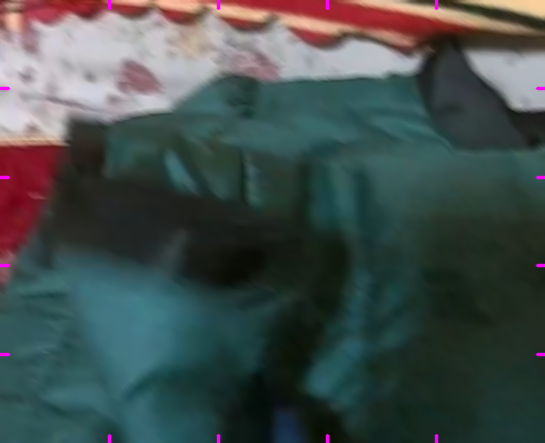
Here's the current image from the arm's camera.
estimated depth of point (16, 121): 13.9 in
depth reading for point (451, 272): 5.4 in
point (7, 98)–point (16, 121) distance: 0.8 in
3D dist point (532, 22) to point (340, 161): 4.7 in
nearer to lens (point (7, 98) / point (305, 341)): point (305, 341)
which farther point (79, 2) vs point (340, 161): point (79, 2)
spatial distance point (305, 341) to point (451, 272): 1.8 in
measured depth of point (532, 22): 7.6 in
